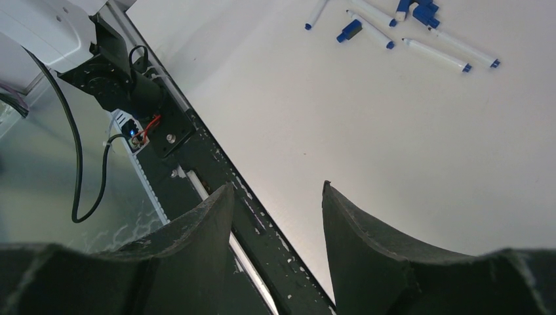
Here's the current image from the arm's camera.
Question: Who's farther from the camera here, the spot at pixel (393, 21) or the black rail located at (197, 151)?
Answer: black rail located at (197, 151)

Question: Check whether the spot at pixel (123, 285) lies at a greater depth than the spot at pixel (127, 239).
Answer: No

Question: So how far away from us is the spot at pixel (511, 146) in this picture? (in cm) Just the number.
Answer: 28.1

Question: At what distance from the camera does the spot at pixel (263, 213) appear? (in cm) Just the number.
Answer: 35.5

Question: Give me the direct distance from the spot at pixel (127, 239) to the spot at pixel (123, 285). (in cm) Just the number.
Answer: 43.0

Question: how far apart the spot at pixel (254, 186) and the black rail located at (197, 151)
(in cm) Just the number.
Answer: 10.8

